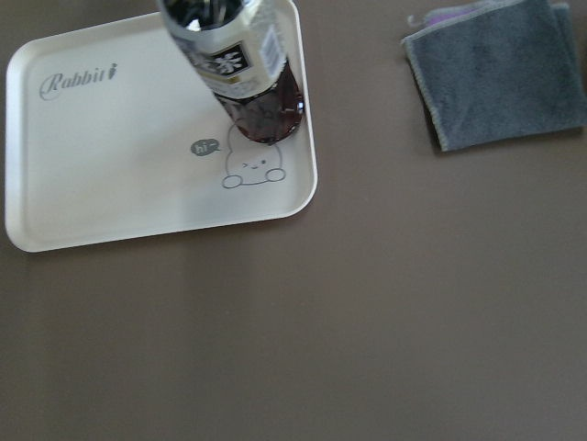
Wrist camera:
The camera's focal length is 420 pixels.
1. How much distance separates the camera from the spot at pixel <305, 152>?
That's 39.0 centimetres.
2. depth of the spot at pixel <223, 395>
Around 37.2 centimetres.
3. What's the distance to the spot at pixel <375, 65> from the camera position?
Depth: 39.2 centimetres.
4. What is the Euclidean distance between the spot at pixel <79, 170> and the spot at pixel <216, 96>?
Roughly 19.4 centimetres.
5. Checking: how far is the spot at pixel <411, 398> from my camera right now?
Depth: 34.6 centimetres.
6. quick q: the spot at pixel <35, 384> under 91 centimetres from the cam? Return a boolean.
True
